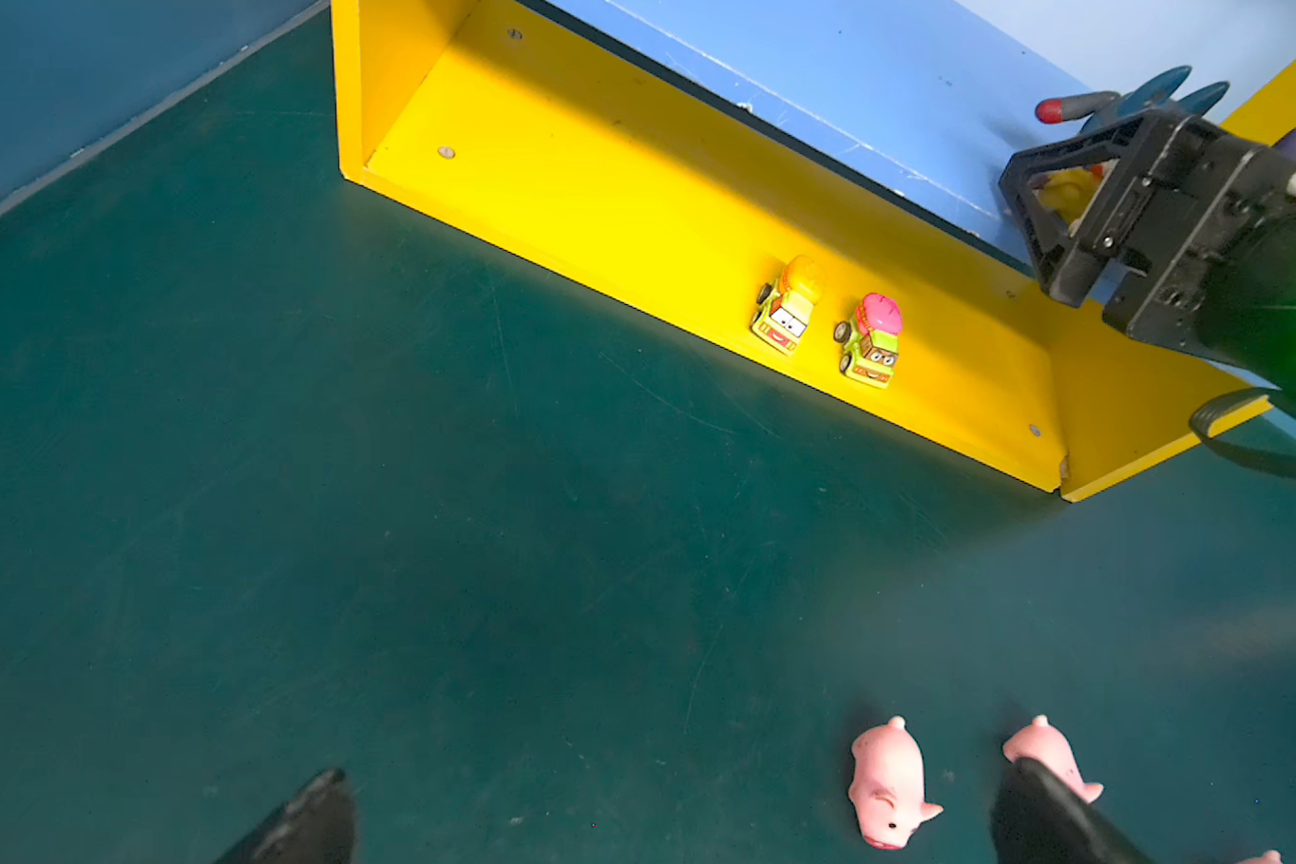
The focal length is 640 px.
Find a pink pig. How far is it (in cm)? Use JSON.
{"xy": [887, 758], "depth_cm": 28.3}
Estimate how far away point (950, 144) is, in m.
0.303
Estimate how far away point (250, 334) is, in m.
0.281
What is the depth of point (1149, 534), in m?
0.456
